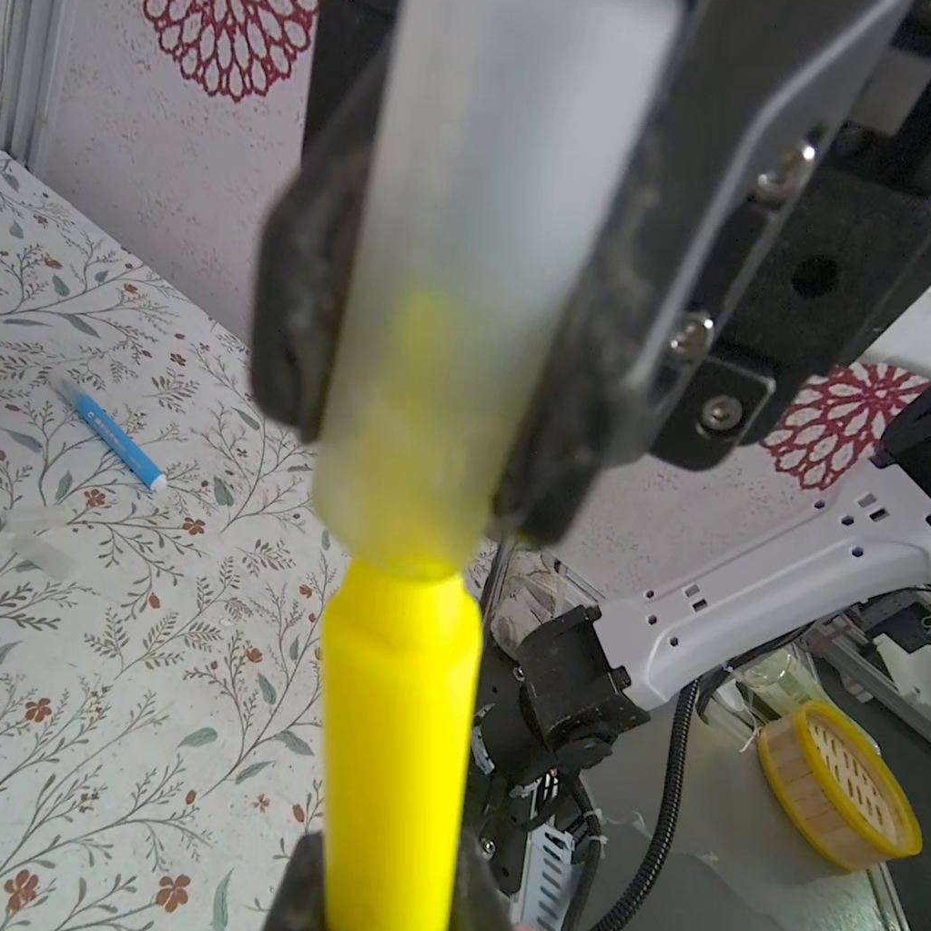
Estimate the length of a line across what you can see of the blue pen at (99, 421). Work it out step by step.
Physical size ≈ 12.4 cm
Edge pixels: (56, 376), (158, 483)
Size in pixels = √((158 - 56)² + (483 - 376)²) = 148 px
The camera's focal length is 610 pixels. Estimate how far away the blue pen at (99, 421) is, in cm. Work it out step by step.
Distance = focal length · physical size / size in pixels = 610 · 12.4 / 148 = 51.1 cm
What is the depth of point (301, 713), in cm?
43.2
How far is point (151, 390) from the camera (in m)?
0.56
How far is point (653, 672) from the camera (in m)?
0.40
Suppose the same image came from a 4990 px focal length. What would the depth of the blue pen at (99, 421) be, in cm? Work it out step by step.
Distance = focal length · physical size / size in pixels = 4990 · 12.4 / 148 = 418.1 cm
